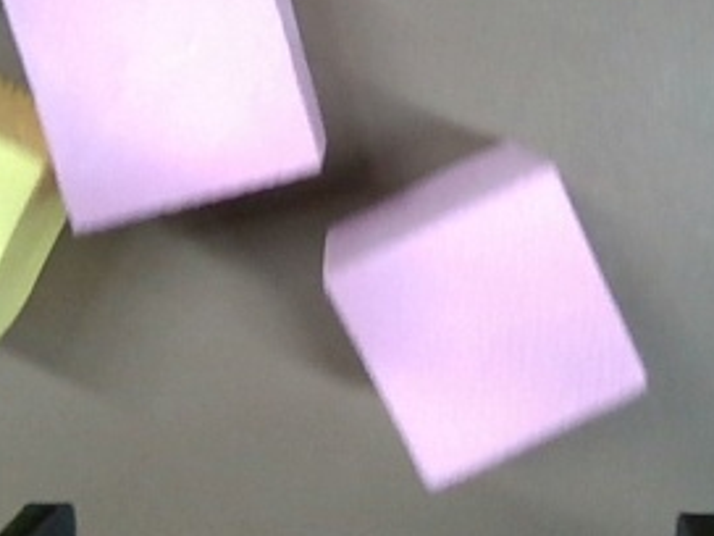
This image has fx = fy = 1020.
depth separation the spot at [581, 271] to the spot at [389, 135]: 6 cm
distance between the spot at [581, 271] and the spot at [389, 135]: 8 cm
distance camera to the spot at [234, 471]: 32 cm
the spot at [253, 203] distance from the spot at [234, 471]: 8 cm
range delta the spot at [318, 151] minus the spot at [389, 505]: -9 cm
